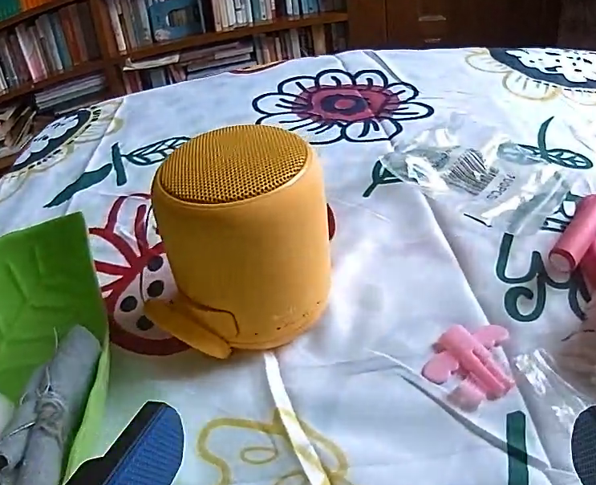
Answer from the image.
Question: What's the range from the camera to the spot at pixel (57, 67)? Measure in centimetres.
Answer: 151.6cm, roughly.

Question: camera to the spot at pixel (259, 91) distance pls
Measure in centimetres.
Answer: Somewhere near 45.9cm.

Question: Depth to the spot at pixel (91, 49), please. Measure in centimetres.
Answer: 149.0cm.

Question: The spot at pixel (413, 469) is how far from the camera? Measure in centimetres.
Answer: About 16.4cm.

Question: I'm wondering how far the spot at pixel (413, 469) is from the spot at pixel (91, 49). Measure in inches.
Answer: I get 66.8in.

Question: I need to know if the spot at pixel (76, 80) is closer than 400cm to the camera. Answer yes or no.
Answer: yes

